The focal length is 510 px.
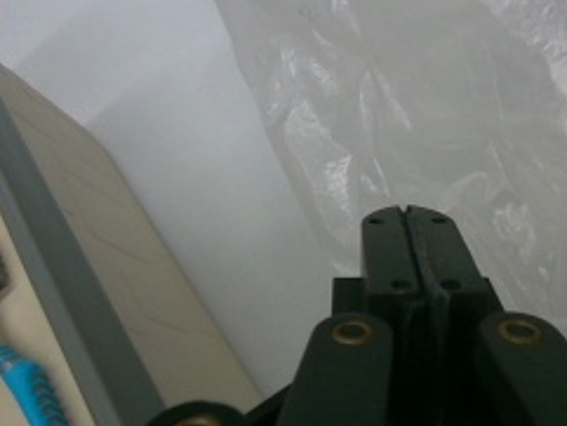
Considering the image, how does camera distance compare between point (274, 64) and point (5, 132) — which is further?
point (274, 64)

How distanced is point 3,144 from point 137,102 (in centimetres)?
11.8

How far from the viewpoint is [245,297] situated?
188 mm

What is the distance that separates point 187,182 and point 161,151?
2.3 cm

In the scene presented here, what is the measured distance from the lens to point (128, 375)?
10.5 cm

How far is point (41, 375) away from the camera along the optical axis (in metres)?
0.204

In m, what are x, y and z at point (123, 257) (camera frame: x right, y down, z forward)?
(-0.046, 0.013, 0.160)

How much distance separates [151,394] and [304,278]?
3.38 inches

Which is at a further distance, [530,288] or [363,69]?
[363,69]

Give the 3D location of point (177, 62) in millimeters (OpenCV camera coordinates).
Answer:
(-48, -70, 249)

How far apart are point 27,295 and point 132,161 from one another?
70mm

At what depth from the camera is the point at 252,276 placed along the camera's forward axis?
19.0 centimetres

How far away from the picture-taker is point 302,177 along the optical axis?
7.69 inches

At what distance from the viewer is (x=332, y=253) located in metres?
0.180

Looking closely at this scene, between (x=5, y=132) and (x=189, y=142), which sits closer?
(x=5, y=132)

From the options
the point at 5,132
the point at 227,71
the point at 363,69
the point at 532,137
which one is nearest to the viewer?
the point at 5,132

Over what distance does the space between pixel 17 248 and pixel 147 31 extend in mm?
180

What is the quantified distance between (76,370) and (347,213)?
106 millimetres

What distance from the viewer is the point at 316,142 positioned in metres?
0.198

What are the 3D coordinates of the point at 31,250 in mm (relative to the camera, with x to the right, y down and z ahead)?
(-50, 8, 113)

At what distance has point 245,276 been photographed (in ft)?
0.627

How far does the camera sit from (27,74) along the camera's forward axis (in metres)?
0.293

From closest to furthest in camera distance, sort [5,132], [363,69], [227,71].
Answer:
[5,132] → [363,69] → [227,71]
